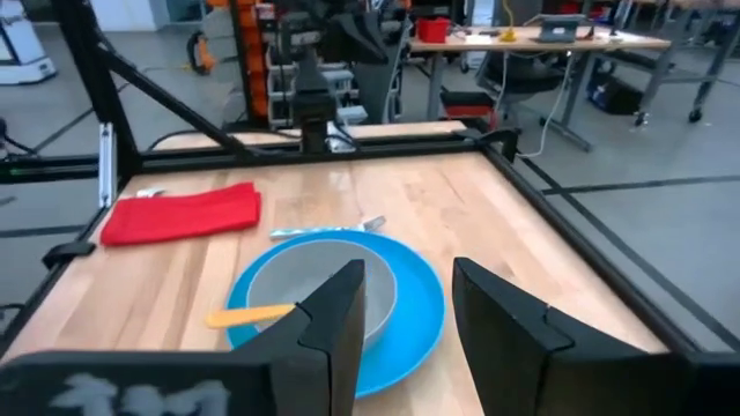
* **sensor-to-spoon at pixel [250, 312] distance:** 0.36 m
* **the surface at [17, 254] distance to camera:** 1.79 m
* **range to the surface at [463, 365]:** 0.40 m
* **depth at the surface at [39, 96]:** 3.46 m
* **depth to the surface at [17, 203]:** 2.15 m
